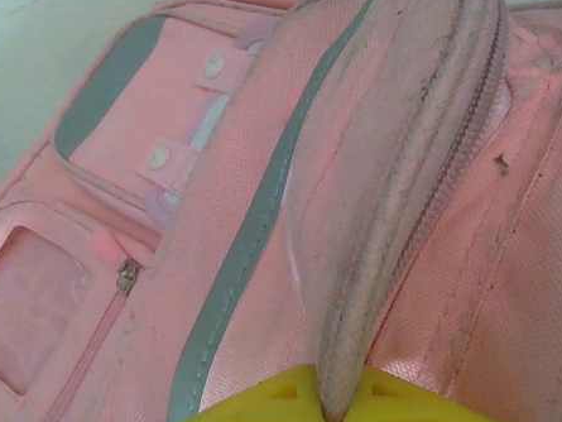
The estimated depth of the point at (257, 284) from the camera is 126 millimetres.
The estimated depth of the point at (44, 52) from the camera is 417 millimetres.
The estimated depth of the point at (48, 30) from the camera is 424 millimetres.
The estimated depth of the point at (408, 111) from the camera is 96 millimetres.
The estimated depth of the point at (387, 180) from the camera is 90 millimetres.
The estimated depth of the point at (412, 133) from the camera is 90 millimetres.
